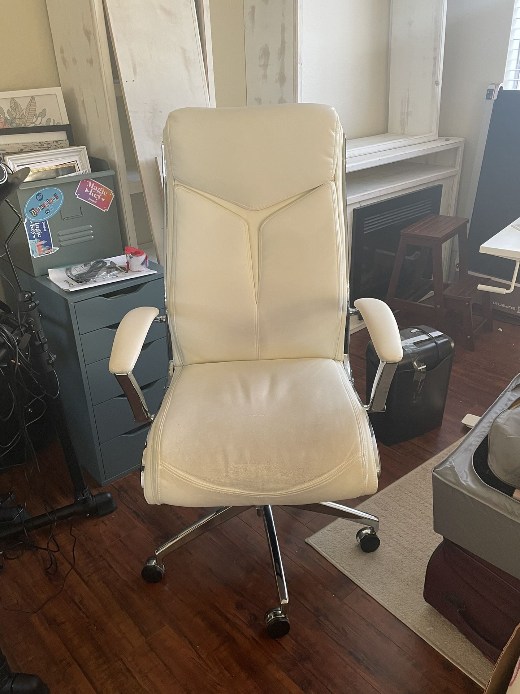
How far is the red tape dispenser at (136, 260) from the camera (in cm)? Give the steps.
Opposite edges: (135, 247), (135, 272)
Real size ≈ 7.6 cm
Size in pixels = 272 - 247 = 25 px
Focal length ≈ 550 px
Distance from the camera = focal length × real size / size in pixels = 550 × 7.6 / 25 = 167.2 cm
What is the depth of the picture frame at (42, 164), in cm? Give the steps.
Opposite edges: (9, 167), (88, 156)
Real size ≈ 24.6 cm
Size in pixels = √((88 - 9)² + (167 - 156)²) = 80 px
Distance from the camera = focal length × real size / size in pixels = 550 × 24.6 / 80 = 169.1 cm
